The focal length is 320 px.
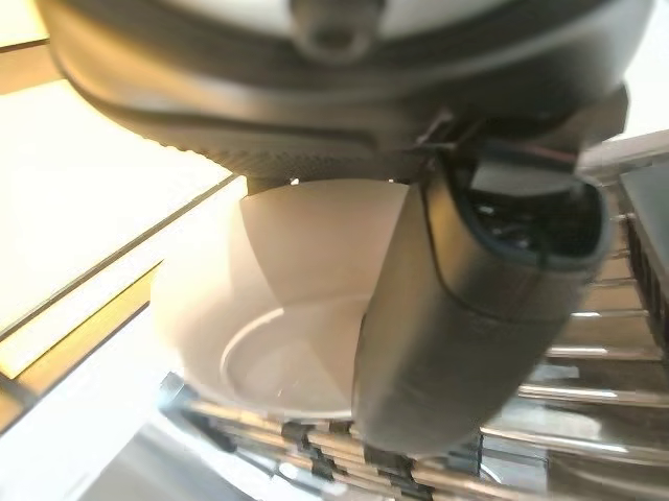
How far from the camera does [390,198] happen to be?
0.09m

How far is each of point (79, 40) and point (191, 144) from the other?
0.03 m

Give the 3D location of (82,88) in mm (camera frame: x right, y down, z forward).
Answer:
(-45, -30, 53)

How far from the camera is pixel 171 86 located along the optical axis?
0.142ft

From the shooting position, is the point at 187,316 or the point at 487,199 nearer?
the point at 487,199

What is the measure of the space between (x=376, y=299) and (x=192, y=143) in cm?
5.1

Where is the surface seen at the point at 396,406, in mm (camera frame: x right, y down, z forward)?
(11, 32, 73)

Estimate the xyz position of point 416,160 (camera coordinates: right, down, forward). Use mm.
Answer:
(15, -23, 69)

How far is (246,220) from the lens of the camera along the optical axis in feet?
0.29

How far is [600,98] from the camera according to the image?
0.154 feet

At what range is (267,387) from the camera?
108 millimetres

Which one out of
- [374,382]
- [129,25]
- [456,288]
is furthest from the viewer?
[374,382]

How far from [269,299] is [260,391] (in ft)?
0.14

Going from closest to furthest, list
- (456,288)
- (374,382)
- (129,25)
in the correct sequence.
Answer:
(129,25), (456,288), (374,382)

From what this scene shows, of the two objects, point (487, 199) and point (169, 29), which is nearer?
point (169, 29)

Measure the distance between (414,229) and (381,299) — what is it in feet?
0.07

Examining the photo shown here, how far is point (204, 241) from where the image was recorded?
0.09m

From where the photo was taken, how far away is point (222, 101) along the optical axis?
47 mm

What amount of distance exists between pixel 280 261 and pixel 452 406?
0.05 m

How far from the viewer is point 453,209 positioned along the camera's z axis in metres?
0.05

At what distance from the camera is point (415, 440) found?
0.294 feet

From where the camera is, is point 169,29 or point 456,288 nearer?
point 169,29

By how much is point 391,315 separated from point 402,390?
0.02 meters
